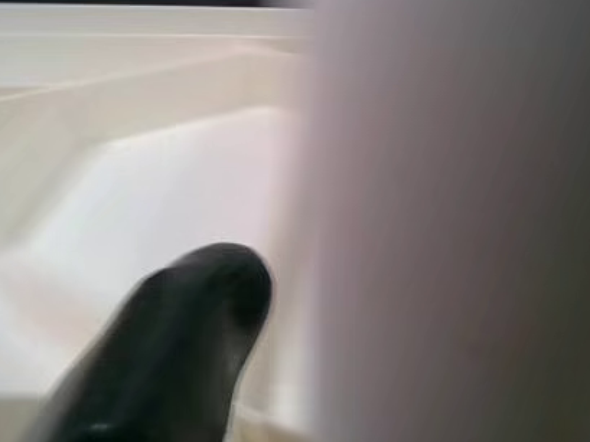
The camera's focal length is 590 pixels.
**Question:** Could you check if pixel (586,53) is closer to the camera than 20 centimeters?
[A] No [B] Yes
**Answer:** [B]

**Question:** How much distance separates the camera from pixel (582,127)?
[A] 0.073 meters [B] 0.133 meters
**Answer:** [A]

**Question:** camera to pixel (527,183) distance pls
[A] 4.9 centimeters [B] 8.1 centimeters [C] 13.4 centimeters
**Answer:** [B]

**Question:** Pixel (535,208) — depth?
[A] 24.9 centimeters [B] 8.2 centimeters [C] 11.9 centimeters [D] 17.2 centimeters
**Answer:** [B]

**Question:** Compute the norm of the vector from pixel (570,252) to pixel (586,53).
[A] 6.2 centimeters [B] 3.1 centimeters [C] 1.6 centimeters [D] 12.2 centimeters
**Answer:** [B]

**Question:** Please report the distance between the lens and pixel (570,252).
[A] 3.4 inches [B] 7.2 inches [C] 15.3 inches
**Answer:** [A]

